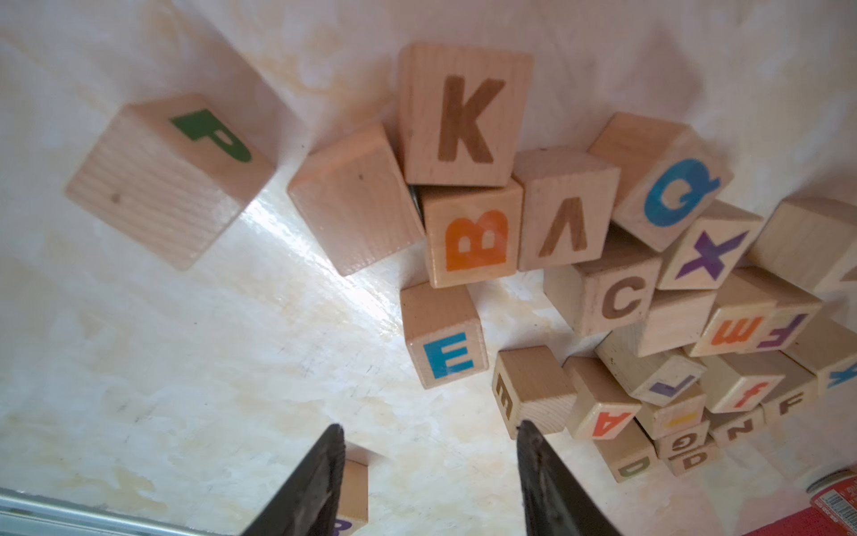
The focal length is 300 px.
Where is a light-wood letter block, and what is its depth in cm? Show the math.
Position in the image: (171, 175)
Edges: (121, 231), (220, 114)
Size in the image = sqrt((220 - 121)**2 + (231 - 114)**2) = 153 px
True size ~ 4.0 cm
Depth = focal length * true size / size in the image = 300 * 4.0 / 153 = 7.8 cm
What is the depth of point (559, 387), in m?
0.144
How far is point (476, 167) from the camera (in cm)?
8.0
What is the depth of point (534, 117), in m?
0.105
